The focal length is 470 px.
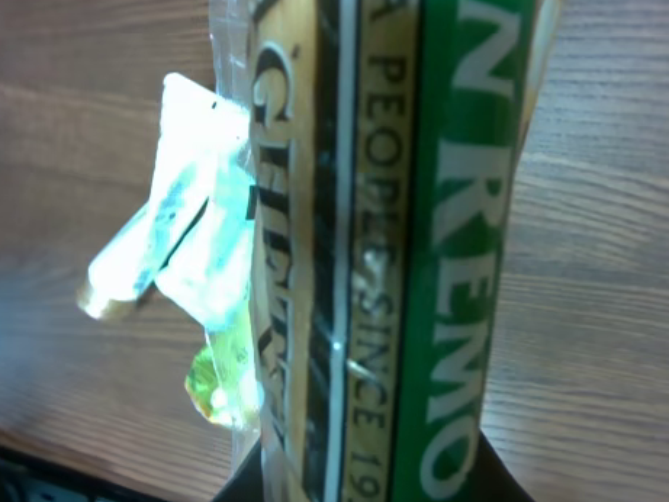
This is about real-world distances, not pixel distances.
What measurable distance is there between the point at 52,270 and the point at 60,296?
0.026m

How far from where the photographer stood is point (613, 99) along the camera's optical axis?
1.012ft

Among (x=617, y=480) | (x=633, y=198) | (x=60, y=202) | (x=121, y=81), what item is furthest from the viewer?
(x=60, y=202)

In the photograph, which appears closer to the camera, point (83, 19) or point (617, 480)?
point (617, 480)

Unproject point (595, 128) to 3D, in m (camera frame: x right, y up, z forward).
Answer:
(0.183, 0.086, 0.314)

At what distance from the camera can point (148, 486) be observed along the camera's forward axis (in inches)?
18.40

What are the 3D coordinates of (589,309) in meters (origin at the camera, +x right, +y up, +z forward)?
(0.186, -0.043, 0.327)

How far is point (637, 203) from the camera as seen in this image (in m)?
0.311

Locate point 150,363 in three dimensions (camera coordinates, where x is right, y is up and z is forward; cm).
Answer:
(-16.9, -10.4, 45.0)

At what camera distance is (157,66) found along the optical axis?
41.2cm

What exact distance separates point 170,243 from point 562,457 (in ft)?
1.153

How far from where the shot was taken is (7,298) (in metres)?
0.493

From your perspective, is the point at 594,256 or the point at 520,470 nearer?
the point at 594,256

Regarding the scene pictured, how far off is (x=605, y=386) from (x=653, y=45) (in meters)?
0.241

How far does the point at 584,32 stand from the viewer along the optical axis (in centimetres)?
31.0

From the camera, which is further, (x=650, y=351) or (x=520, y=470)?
(x=520, y=470)

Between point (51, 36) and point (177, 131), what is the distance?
0.193 m

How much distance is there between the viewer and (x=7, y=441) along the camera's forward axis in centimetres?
51.5

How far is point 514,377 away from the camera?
34.9cm

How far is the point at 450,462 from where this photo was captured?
5.5 cm

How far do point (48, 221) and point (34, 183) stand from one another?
1.51 inches

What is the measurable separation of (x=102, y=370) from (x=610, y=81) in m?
0.498

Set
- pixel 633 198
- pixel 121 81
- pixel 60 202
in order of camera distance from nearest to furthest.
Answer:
pixel 633 198
pixel 121 81
pixel 60 202
